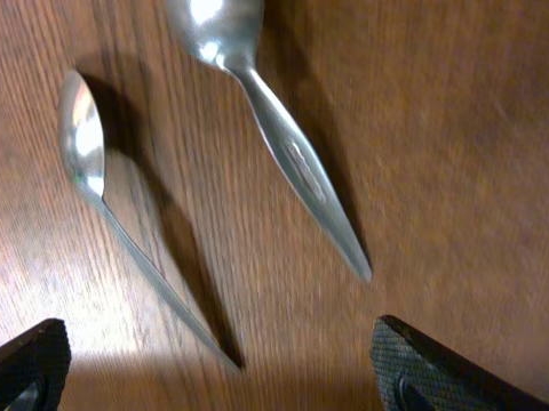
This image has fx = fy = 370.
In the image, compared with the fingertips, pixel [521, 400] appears lower.
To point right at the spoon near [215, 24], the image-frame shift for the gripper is up.
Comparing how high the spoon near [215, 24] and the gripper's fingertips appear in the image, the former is higher.
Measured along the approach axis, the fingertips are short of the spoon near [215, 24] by 4 cm.
